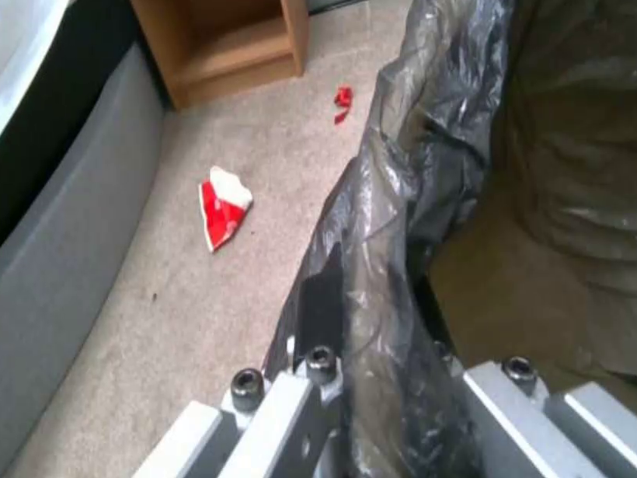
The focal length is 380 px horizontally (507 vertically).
The spot at <158, 123> — depth? roughly 1075 mm
The spot at <262, 323> — depth? roughly 644 mm
The spot at <80, 162> — depth? roughly 747 mm
